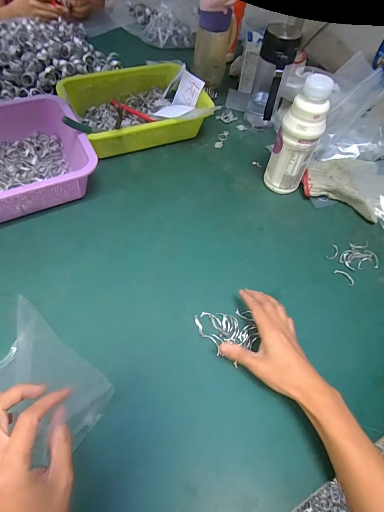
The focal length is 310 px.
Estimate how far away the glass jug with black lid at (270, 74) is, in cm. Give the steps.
Edge pixels: (287, 23), (253, 126)
True size ≈ 21.7 cm
Size in the image = √((287 - 253)² + (126 - 23)²) = 108 px
Distance from the camera = focal length · true size / size in the image = 310 · 21.7 / 108 = 62.3 cm
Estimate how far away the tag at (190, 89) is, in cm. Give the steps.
Edge pixels: (187, 70), (174, 105)
True size ≈ 7.4 cm
Size in the image = √((187 - 174)² + (105 - 70)²) = 37 px
Distance from the camera = focal length · true size / size in the image = 310 · 7.4 / 37 = 62.0 cm
